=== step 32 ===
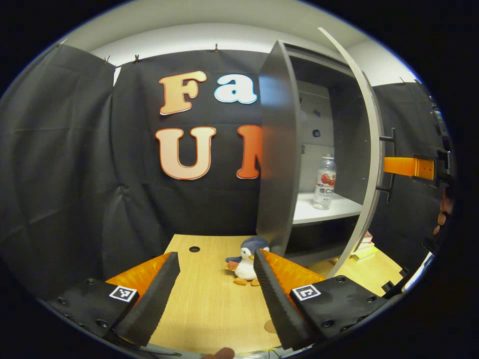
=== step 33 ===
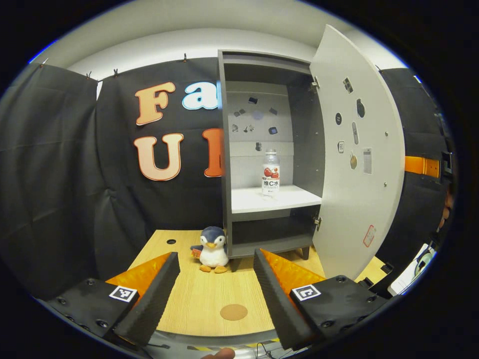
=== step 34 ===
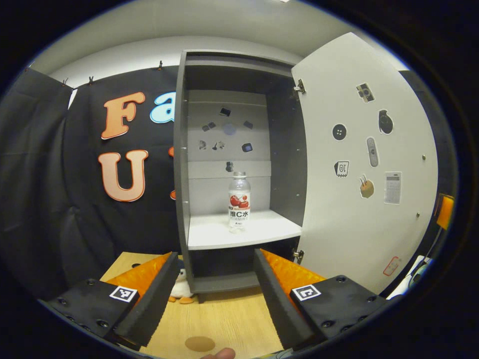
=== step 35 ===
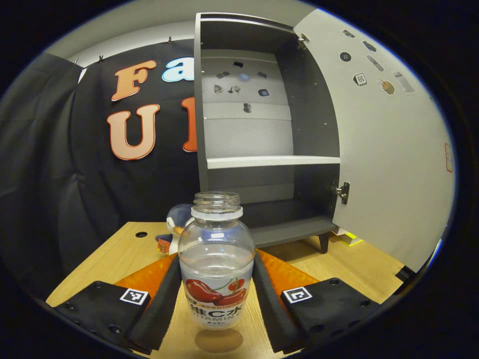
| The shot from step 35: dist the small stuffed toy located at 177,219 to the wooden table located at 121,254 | 32.0 centimeters |
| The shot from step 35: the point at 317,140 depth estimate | 45.9 centimeters |
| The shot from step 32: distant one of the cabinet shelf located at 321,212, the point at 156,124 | the point at 156,124 |
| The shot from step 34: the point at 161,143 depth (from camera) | 74.9 centimeters |
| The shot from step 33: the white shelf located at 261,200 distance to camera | 57.1 centimeters |
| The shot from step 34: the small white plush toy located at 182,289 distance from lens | 40.8 centimeters |
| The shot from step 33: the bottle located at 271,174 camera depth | 53.9 centimeters |
